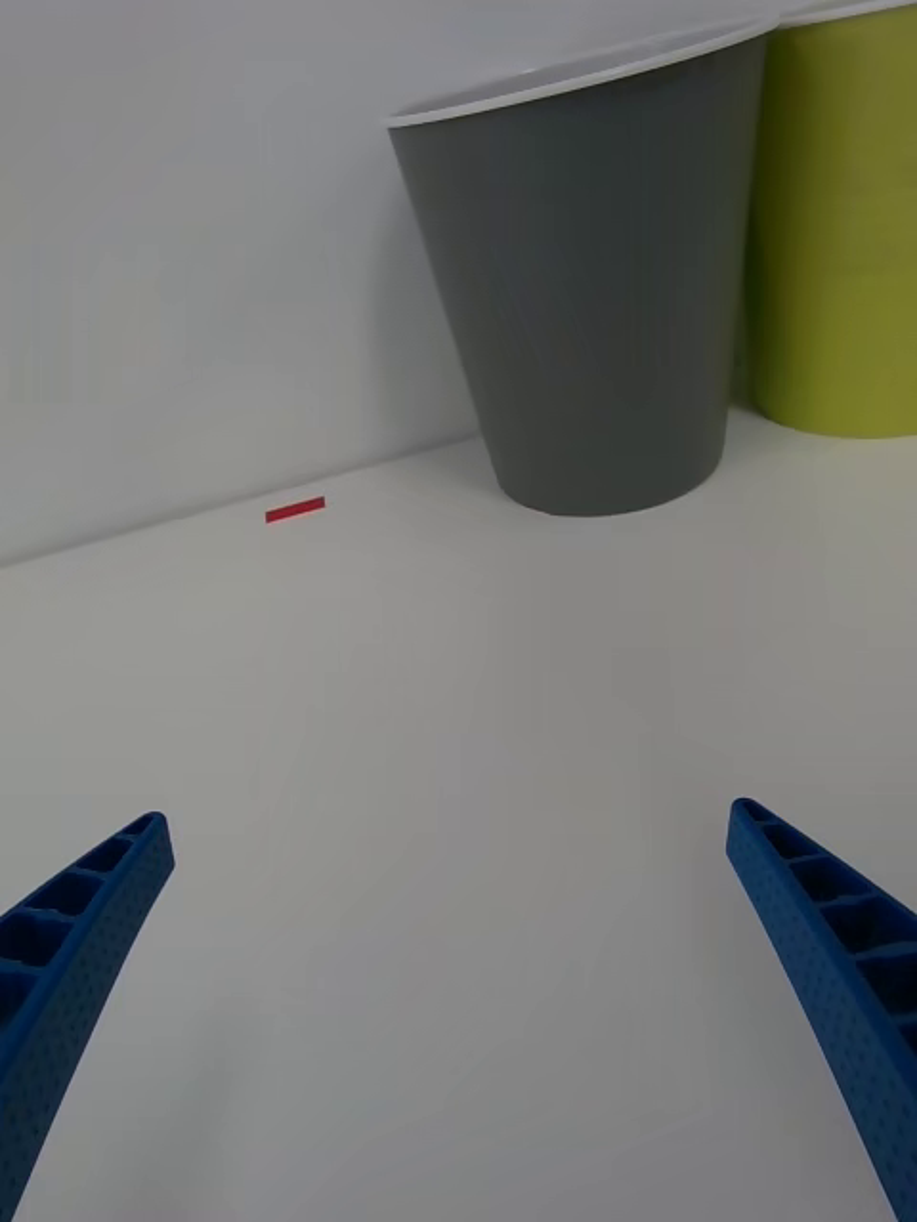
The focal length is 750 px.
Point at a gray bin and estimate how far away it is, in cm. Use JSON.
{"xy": [595, 289], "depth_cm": 38.0}
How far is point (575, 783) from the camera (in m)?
0.31
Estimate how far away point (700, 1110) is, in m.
0.21
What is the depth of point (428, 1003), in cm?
24.6
